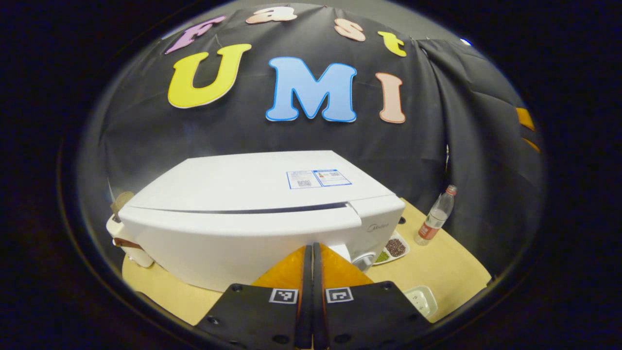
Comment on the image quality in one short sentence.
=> The view is a strongly curved fisheye image with black surroundings, and the middle is fairly well lit.
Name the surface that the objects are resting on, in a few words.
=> A light wood-coloured tabletop
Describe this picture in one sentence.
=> A gripper with orange and black fingers faces a large white appliance on a table, with a plastic bottle and small dishes beside it and colourful letters reading "Fast UMI" on a dark backdrop.
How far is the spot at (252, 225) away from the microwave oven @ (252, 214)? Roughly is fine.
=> Best guess: 2 cm.
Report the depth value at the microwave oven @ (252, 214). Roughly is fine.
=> The depth is 14 cm.
